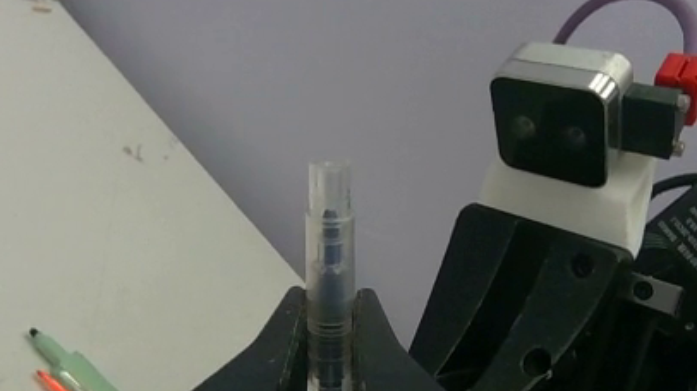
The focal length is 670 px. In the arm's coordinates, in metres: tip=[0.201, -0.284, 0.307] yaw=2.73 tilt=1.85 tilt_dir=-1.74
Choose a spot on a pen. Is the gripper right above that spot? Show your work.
Pen: at (328, 240)
Spot straight below the gripper: below the picture
Offset right in the picture ≈ -0.017 m
Offset up in the picture ≈ -0.008 m, after correcting for the viewing angle (in raw pixels, the point is above the landing spot)
Picture right, in the arm's axes = (cos(yaw), sin(yaw)) = (cos(2.73), sin(2.73)) = (-0.916, 0.400)
Picture up, in the arm's axes = (-sin(yaw), cos(yaw)) = (-0.400, -0.916)
Move = offset right × picture right + offset up × picture up = -0.017 × (-0.916, 0.400) + (-0.008) × (-0.400, -0.916) = (0.019, 0.001) m
Target = tip + move = (0.201, -0.284) + (0.019, 0.001) = (0.220, -0.283) m
Distance to move = √(0.019² + 0.001²) = 0.019 m
Lined up (within 0.02 m)? 0.019 < 0.02, so yes
